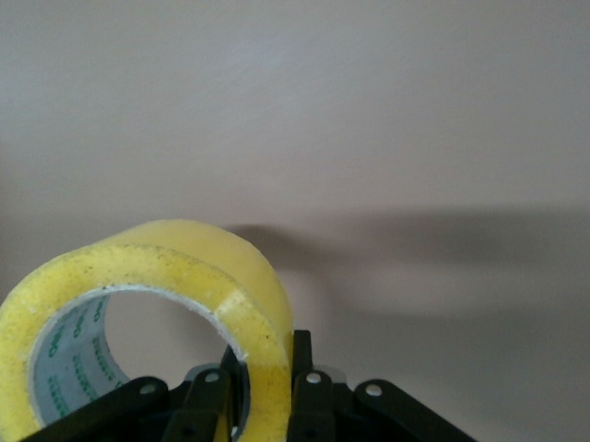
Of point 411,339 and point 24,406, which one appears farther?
point 411,339

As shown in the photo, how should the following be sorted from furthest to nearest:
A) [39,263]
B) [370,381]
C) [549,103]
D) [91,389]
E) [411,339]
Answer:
[39,263] > [411,339] > [549,103] > [91,389] > [370,381]

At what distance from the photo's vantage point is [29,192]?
263mm

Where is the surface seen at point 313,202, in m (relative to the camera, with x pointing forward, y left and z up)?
(0.217, -0.010, 0.012)

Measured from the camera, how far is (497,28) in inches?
7.10

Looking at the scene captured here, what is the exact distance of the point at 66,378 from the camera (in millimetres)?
144

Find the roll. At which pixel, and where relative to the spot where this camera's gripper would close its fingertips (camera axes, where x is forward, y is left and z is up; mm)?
(148, 313), offset (91, 96, -6)

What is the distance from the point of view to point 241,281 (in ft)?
0.397

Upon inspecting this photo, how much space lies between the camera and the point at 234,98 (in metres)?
0.217

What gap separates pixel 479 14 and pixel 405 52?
40 millimetres

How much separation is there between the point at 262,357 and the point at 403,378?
0.140 meters

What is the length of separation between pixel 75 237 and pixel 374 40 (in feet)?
0.797

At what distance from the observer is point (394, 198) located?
0.206 meters

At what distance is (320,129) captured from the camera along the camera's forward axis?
8.22 inches

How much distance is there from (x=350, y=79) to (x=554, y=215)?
0.435 ft

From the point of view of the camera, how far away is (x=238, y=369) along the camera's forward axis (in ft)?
0.416

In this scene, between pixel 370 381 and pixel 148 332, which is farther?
pixel 148 332

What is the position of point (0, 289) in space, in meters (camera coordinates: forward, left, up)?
(0.285, 0.239, -0.054)
